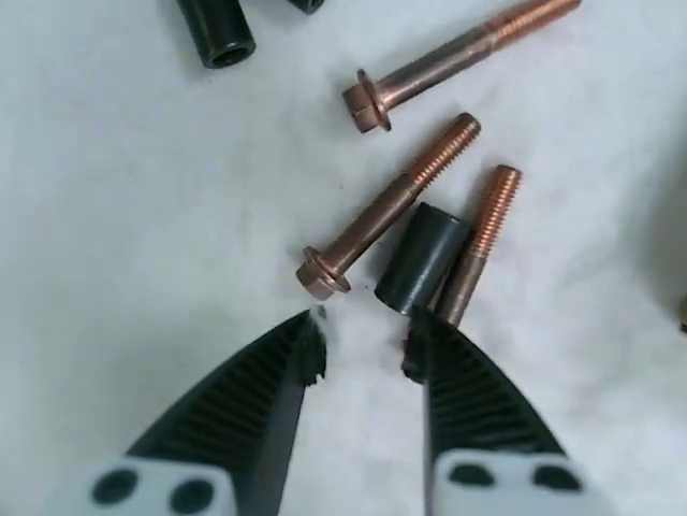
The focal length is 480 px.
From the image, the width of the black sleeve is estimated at 2 cm.
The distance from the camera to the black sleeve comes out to 15 cm.
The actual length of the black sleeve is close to 4 cm.
